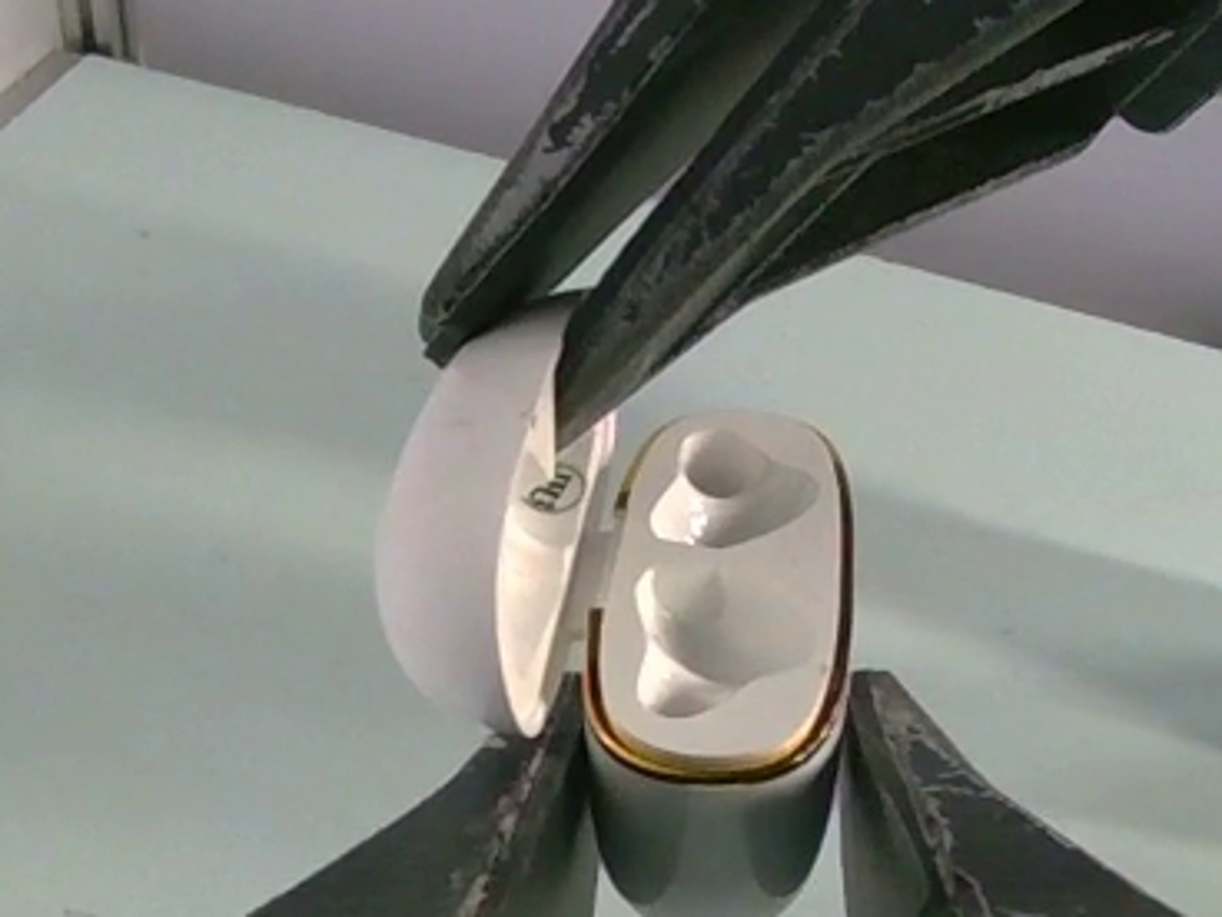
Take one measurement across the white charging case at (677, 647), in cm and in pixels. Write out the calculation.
Physical size ≈ 4.3 cm
Endpoints: (387, 506), (838, 725)
Apparent size = √((838 - 387)² + (725 - 506)²) = 501 px
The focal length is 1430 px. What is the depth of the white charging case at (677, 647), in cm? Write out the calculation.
Distance = focal length · physical size / apparent size = 1430 · 4.3 / 501 = 12.3 cm
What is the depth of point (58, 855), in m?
0.445
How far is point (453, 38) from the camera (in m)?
0.797
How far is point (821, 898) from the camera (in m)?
0.488
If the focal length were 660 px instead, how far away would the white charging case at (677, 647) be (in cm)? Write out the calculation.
Distance = focal length · physical size / apparent size = 660 · 4.3 / 501 = 5.7 cm
